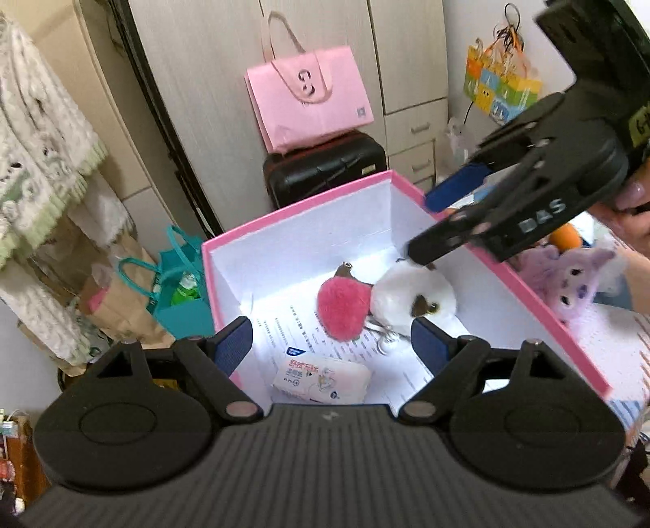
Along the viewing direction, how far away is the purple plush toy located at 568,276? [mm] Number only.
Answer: 244
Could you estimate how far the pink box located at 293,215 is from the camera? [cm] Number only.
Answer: 28.9
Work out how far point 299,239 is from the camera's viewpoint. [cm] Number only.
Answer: 31.0
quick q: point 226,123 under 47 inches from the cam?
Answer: Yes
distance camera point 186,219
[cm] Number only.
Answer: 114.1
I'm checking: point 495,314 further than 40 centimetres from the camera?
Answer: No
